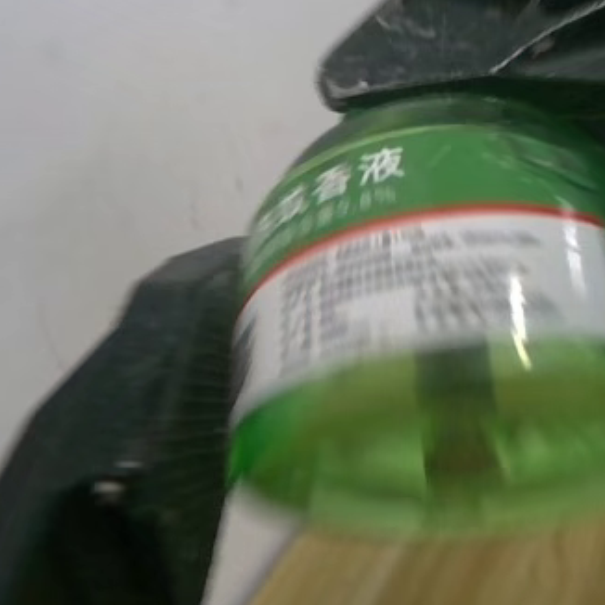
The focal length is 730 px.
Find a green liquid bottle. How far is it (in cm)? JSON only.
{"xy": [468, 357], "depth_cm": 5.6}
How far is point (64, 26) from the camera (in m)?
0.236
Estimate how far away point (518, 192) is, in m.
0.065
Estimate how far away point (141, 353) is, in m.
0.063
